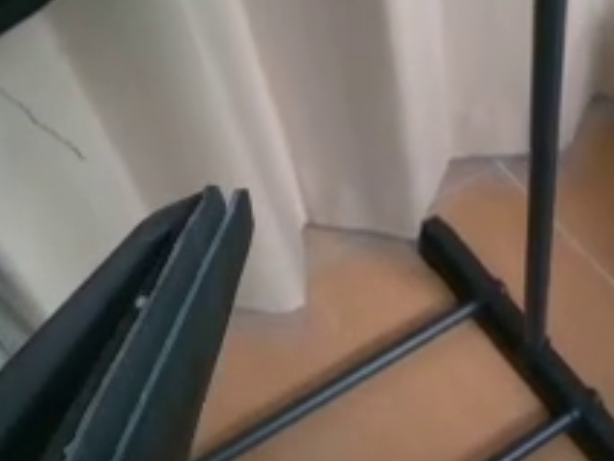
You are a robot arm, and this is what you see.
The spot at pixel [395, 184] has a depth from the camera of 1.004 m.
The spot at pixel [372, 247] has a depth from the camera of 1.103 m.
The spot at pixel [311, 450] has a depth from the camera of 0.962 m.
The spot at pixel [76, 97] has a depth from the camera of 0.791 m.
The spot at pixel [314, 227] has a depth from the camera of 1.115 m.
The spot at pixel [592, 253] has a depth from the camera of 1.053 m.
